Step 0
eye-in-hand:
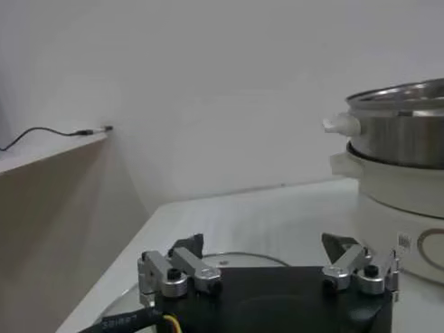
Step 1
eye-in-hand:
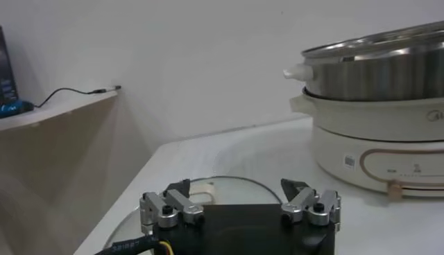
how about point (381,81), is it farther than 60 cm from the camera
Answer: No
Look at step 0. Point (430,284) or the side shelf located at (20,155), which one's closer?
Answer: That's point (430,284).
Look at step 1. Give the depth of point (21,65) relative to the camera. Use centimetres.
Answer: The camera is 76.9 cm from point (21,65).
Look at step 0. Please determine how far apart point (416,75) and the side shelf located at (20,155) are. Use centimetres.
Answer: About 83.7 cm apart.
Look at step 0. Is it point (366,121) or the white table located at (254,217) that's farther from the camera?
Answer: The white table located at (254,217) lies farther out.
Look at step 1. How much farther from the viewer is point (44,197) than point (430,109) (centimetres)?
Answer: Estimated 65.6 cm.
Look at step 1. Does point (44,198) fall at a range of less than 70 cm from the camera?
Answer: No
